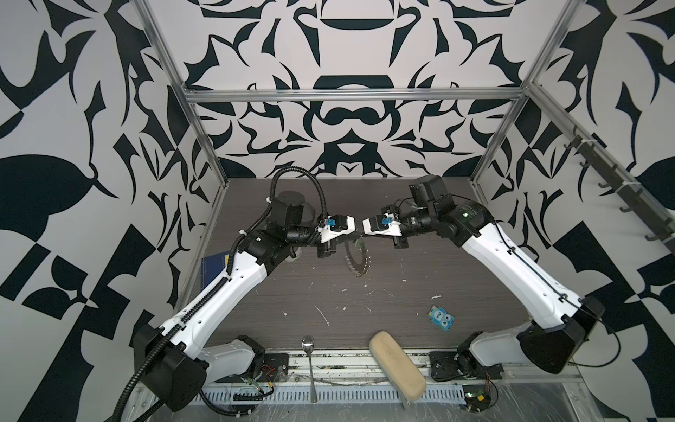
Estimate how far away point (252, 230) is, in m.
0.572
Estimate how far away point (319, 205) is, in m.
0.538
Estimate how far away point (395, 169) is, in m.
1.245
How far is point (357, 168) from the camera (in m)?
1.240
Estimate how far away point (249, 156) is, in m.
1.178
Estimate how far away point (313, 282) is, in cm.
91.9
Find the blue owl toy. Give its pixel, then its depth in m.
(438, 315), 0.833 m
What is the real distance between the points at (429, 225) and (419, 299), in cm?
42.1
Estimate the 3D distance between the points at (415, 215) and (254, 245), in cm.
34.5
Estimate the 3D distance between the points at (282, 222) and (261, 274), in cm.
10.8
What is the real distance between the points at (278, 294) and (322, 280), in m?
0.154
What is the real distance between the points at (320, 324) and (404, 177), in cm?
76.5
